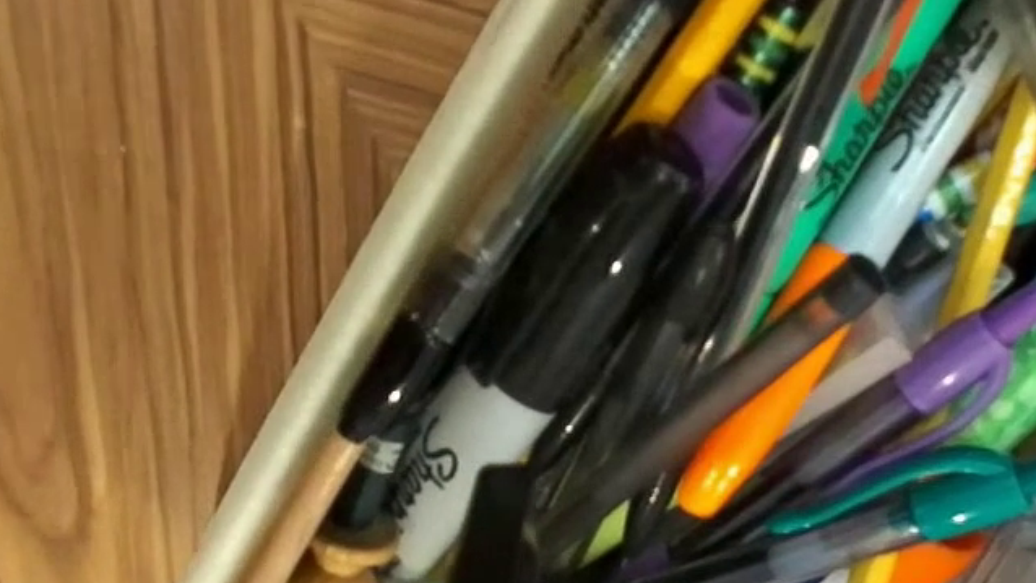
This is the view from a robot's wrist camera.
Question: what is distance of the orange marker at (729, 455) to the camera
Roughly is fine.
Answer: around 8 inches

